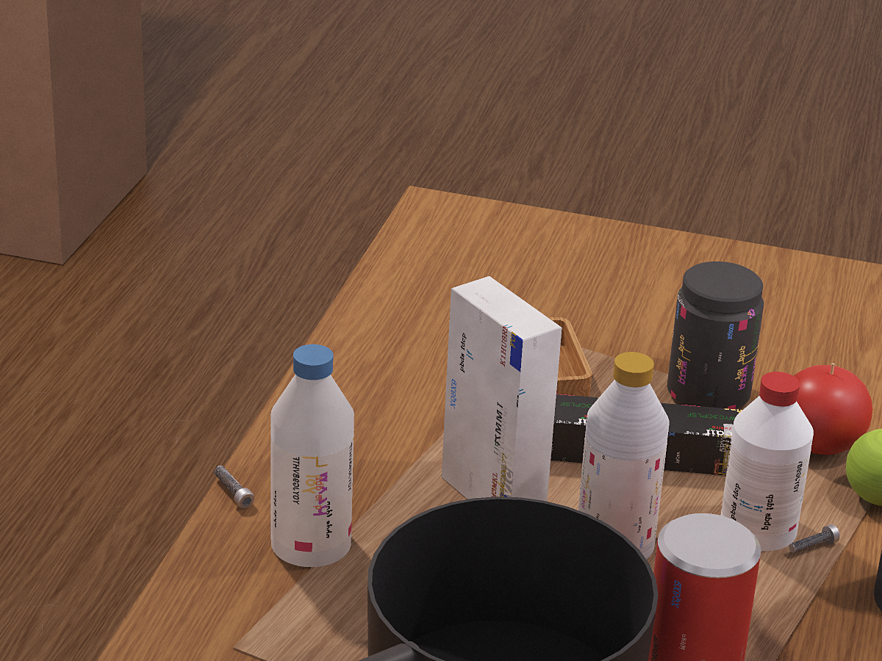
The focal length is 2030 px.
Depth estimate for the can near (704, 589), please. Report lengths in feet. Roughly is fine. Around 5 feet.
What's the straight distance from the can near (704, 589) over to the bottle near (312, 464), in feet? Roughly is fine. Approximately 1 foot.
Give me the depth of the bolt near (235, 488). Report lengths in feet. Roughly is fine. It's 5 feet away.
